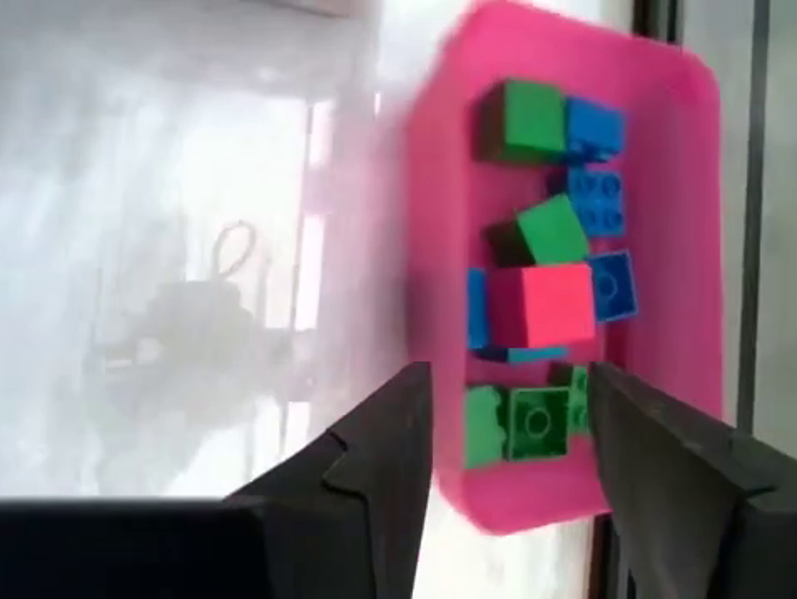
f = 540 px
[request] Moving the small green block at column 555, row 236 away from the photo's centre by pushing: which side is the pusher on, right or left?
[reply] Left
[request] A card covers exactly one half of the image, left or right. Which half must it be if the small green block at column 555, row 236 is showing?
[reply] Left
[request] If you crop this photo from the bottom edge upward, is the short green block at column 483, row 434 the last of the two to be cut away, compared with the small green block at column 555, row 236?
[reply] No
[request] Sliding a ruler held flat across the picture from its top edge downward, which of the short green block at column 483, row 434 or the small green block at column 555, row 236 does the ruler reach first?
[reply] The small green block
